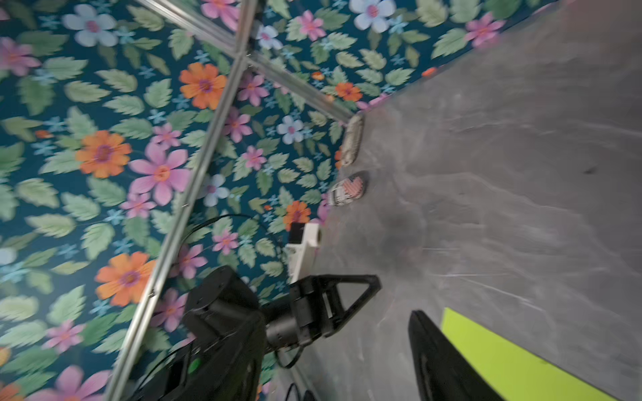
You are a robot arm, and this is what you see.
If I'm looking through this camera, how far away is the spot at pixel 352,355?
~45 cm.

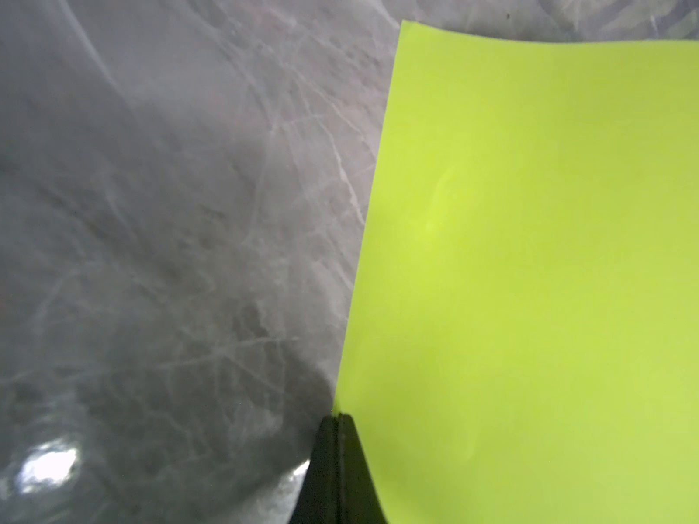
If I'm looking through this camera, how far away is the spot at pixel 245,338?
~8 cm.

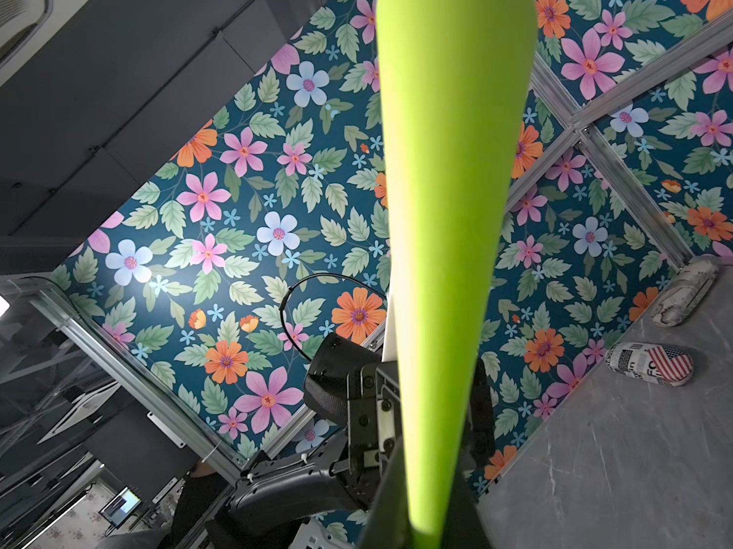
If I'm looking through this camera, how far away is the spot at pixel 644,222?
~68 cm.

